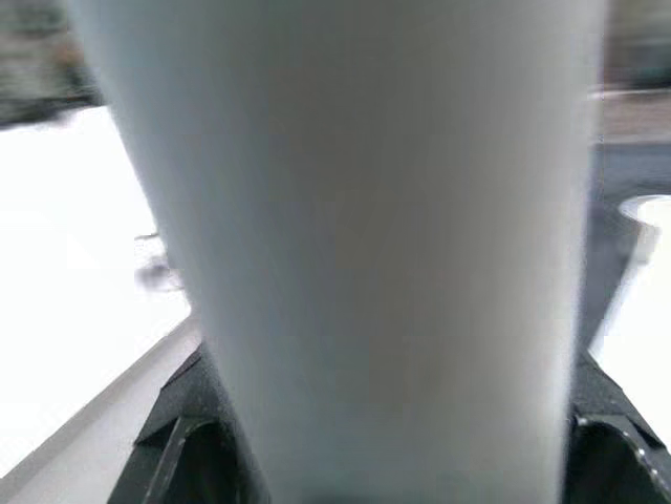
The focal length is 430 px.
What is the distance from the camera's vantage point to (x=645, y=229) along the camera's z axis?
0.348 metres

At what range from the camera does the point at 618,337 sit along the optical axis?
25.2cm

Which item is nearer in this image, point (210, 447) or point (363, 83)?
point (363, 83)

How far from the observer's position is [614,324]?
262 mm

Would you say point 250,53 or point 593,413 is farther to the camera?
point 593,413

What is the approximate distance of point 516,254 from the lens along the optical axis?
0.144 ft

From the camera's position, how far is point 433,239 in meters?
0.041

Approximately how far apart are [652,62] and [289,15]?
1.037 meters

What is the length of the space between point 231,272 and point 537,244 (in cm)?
3.2

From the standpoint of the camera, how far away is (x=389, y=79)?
0.119 ft

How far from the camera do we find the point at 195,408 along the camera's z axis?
0.061 meters

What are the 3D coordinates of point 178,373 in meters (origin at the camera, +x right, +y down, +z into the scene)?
(-0.026, 0.021, 0.072)

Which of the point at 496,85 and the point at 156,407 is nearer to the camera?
the point at 496,85

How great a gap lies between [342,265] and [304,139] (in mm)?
13

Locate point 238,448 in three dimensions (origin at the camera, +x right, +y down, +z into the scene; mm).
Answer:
(-14, 29, 63)

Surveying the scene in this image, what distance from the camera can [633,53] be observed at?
0.806m

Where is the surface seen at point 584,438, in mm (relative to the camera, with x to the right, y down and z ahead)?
(36, 27, 61)

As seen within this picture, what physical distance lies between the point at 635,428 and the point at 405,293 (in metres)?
0.042

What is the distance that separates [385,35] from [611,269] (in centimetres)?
34.4

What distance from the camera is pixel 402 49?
0.036 meters
